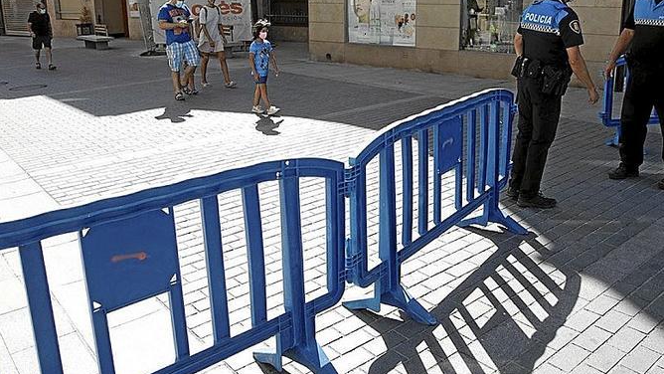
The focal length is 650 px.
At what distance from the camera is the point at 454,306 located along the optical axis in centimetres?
396

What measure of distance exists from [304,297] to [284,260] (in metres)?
0.26

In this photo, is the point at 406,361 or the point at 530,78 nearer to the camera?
the point at 406,361

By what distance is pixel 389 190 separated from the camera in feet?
11.8

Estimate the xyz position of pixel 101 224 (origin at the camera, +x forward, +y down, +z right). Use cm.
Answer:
(244, 14, -84)

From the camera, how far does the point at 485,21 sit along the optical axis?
43.5ft

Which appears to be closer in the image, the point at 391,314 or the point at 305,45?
the point at 391,314

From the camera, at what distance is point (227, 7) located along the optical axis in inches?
748

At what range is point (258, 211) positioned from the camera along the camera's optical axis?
294cm

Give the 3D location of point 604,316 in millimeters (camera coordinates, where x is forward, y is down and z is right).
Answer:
(3762, 770, 1617)

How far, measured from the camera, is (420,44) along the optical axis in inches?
566

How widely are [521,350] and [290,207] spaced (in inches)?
59.0

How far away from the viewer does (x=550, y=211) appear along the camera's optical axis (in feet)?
18.0

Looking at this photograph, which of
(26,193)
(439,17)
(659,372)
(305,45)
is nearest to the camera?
(659,372)

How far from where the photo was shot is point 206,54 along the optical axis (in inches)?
503

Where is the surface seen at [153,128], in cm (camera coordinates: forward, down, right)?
(931, -83, -252)

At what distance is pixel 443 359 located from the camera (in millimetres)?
3406

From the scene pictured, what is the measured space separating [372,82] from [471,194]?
28.7 feet

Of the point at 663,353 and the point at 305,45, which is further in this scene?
the point at 305,45

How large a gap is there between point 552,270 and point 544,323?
77cm

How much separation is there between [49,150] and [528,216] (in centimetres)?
591

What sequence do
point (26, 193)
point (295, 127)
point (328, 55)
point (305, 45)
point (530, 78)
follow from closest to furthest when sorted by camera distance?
point (530, 78)
point (26, 193)
point (295, 127)
point (328, 55)
point (305, 45)

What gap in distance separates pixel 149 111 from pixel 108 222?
8616mm
